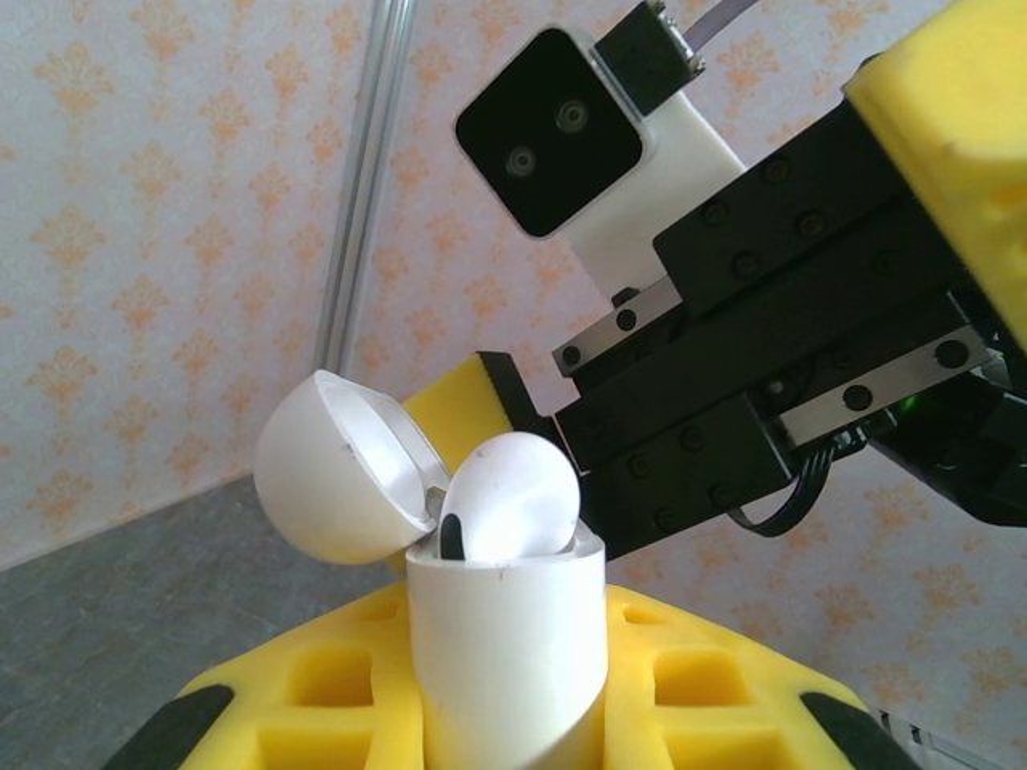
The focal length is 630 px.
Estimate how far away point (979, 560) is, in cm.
60.2
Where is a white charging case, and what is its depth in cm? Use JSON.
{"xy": [504, 628], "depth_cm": 5.7}
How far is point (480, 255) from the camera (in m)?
0.765
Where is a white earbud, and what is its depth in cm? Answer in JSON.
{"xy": [509, 498], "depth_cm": 6.5}
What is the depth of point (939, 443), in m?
0.207
